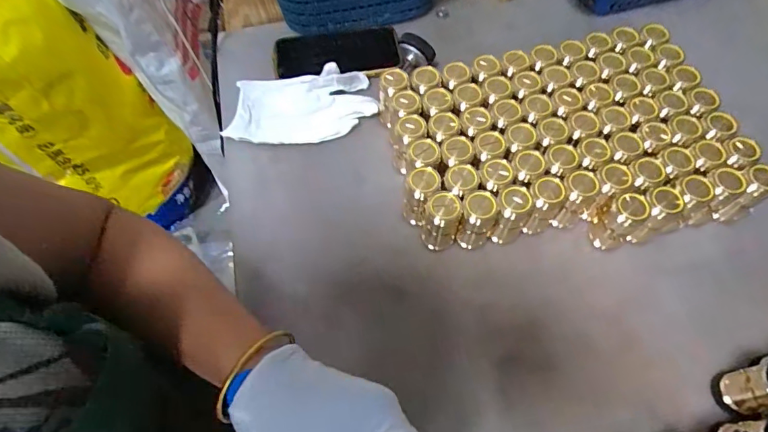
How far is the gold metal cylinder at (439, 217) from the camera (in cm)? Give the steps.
Opposite edges: (445, 191), (438, 251)
Physical span ~ 5.6 cm
Span in the image = sqrt((445 - 438)**2 + (251 - 191)**2) = 60 px
Focal length ~ 460 px
Distance = focal length * physical span / span in the image = 460 * 5.6 / 60 = 42.9 cm
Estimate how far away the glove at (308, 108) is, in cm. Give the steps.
Opposite edges: (220, 134), (378, 102)
Physical span ~ 18.2 cm
Span in the image = sqrt((378 - 220)**2 + (134 - 102)**2) = 161 px
Distance = focal length * physical span / span in the image = 460 * 18.2 / 161 = 52.0 cm
